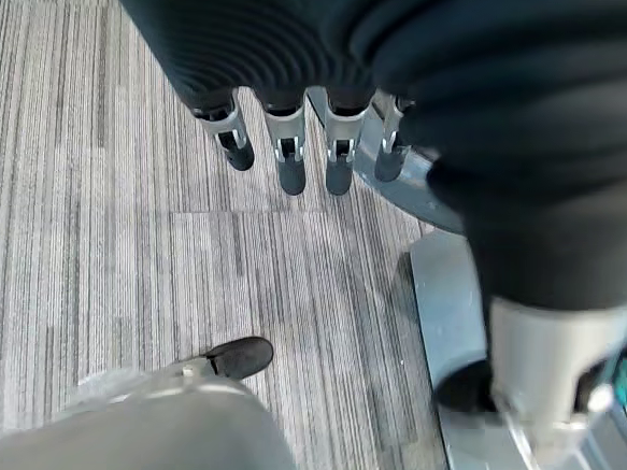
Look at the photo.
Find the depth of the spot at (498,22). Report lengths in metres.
0.043 metres.
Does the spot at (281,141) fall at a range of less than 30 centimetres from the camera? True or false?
True.
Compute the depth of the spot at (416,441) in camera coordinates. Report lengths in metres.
0.578 metres.
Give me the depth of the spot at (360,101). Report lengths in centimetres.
10.0 centimetres.
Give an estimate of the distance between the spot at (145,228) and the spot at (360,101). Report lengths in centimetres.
56.2 centimetres.
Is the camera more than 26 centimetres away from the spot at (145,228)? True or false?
True.
